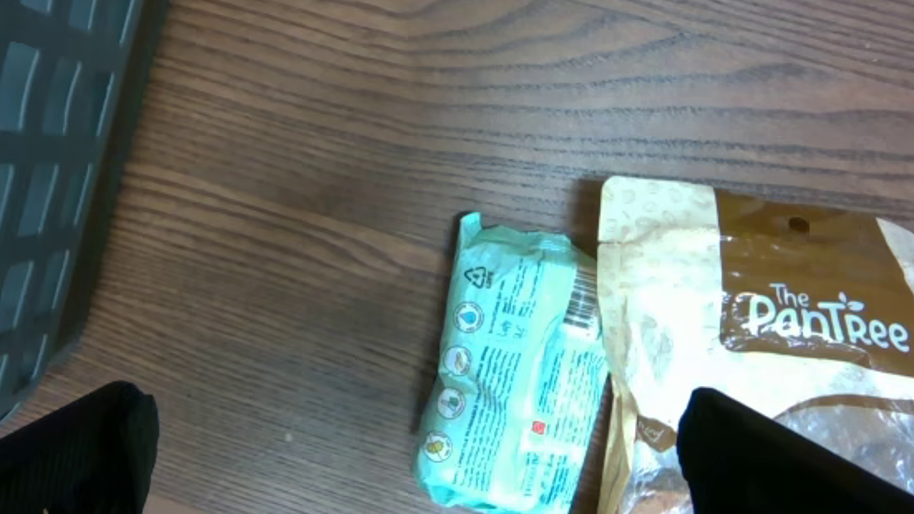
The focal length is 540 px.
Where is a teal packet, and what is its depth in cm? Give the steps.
Pixel: (513, 407)
Edges: (439, 356), (601, 387)
Apparent span = sqrt((601 - 439)^2 + (387 - 356)^2) = 165 px
Real span: about 7.0 cm
Depth = focal length * real span / apparent span = 540 * 7.0 / 165 = 22.9 cm
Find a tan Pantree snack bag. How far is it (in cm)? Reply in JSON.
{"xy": [770, 297], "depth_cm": 19.3}
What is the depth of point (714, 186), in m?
0.239
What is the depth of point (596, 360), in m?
0.226
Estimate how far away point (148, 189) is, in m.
0.257
